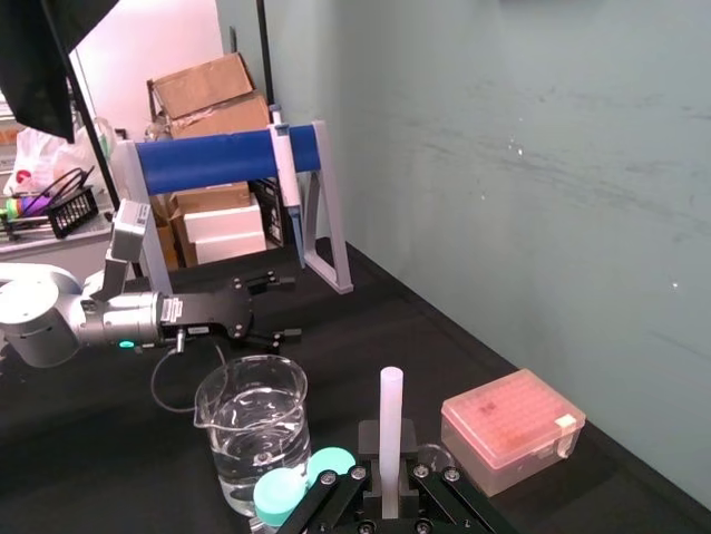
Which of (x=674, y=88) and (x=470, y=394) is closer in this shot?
(x=470, y=394)

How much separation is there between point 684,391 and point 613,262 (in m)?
0.218

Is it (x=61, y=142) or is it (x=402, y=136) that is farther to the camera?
(x=61, y=142)

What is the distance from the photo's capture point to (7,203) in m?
1.253

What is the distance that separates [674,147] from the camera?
23.14 inches

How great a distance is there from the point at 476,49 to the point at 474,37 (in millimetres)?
24

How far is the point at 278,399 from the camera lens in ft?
1.336

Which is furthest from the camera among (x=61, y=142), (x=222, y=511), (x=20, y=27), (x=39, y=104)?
(x=61, y=142)

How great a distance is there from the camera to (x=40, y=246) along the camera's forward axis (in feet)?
3.814

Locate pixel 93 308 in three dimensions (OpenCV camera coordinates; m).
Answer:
(-0.265, 0.042, 0.441)

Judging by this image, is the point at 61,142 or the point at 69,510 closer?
the point at 69,510

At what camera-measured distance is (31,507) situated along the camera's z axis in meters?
0.407

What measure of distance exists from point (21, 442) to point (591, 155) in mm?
857

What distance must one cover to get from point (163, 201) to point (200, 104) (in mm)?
757

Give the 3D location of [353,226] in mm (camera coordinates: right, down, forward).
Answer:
(-6, -138, 1530)

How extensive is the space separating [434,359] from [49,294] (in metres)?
0.448

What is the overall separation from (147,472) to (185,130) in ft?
5.078

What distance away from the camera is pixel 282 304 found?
2.376 ft

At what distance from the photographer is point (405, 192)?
1.195 metres

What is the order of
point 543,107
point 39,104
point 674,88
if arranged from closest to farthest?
point 674,88
point 543,107
point 39,104

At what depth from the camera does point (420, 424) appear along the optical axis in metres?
0.486

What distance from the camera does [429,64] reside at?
0.984m

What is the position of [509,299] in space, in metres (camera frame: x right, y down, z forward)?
(0.331, 0.070, 0.935)
